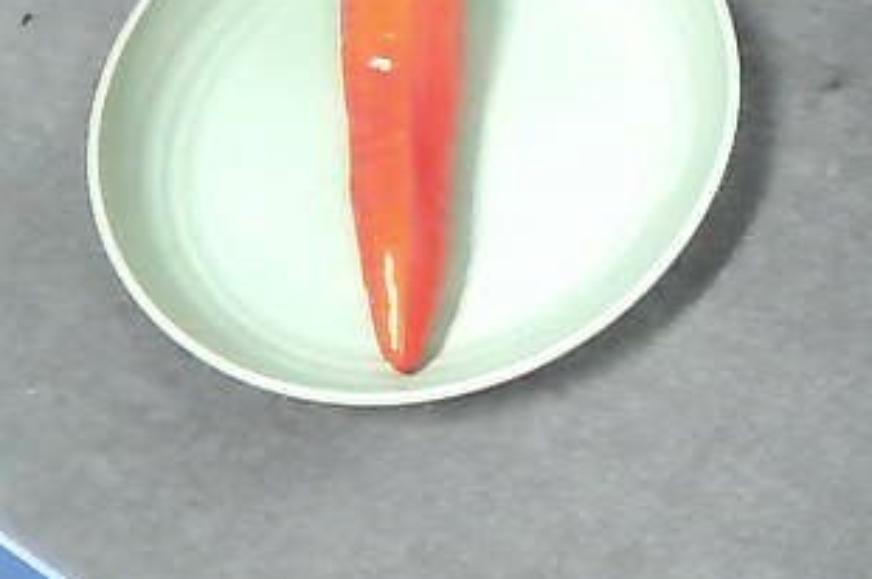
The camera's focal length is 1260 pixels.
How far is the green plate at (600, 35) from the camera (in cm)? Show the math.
Actual size ~ 19.6 cm
Edges: (92, 186), (737, 72)
Apparent size = sqrt((737 - 92)**2 + (186 - 72)**2) = 655 px
Depth = focal length * actual size / apparent size = 1260 * 19.6 / 655 = 37.7 cm
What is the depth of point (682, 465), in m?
0.355
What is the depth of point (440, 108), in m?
0.384
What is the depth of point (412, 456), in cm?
37.2
